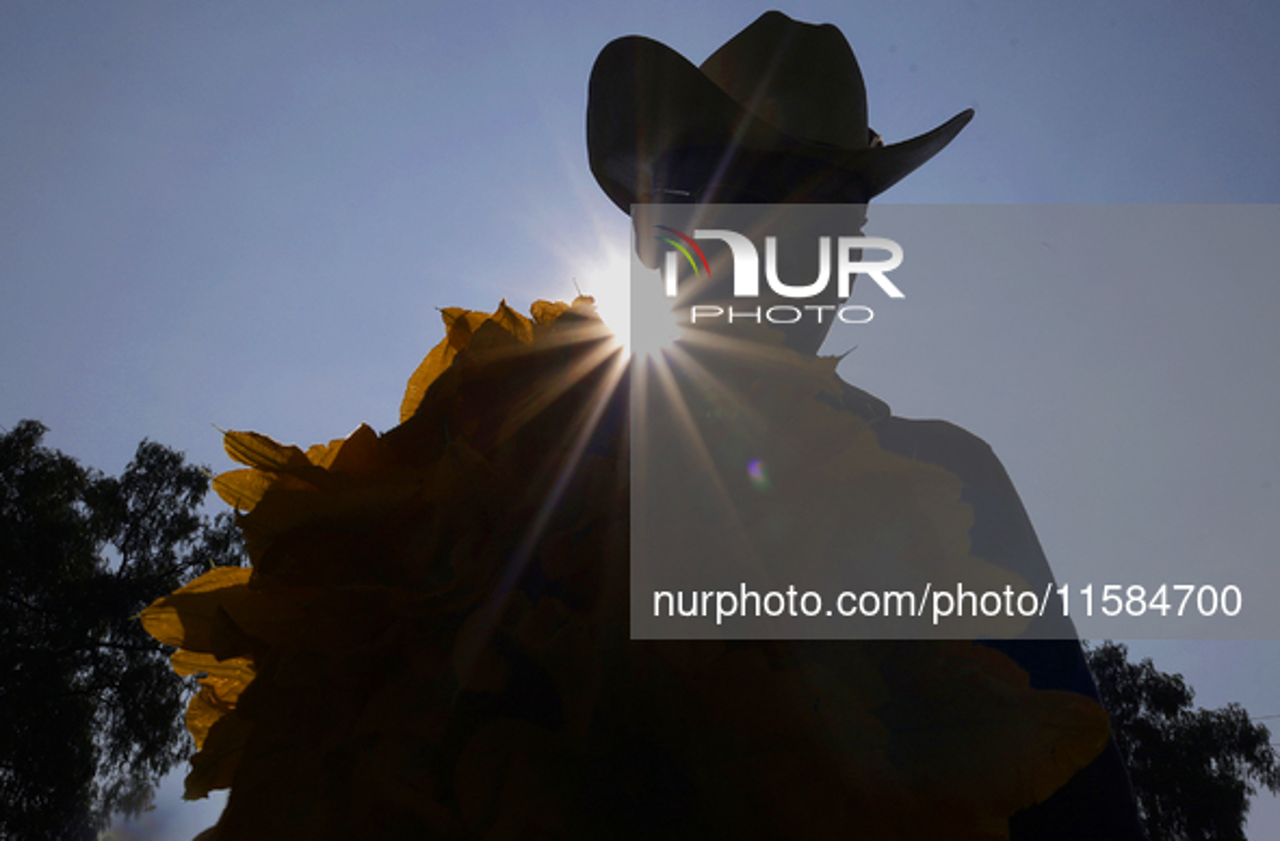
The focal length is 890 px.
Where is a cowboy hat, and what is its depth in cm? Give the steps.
Position in the image: (743, 107)
Edge pixels: (588, 107), (969, 111)
Size in pixels = √((969 - 588)² + (111 - 107)²) = 381 px
Actual size ≈ 33.0 cm
Depth = focal length × actual size / size in pixels = 890 × 33.0 / 381 = 77.1 cm
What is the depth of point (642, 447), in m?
0.31
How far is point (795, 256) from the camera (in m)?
0.65
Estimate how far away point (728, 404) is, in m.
0.32
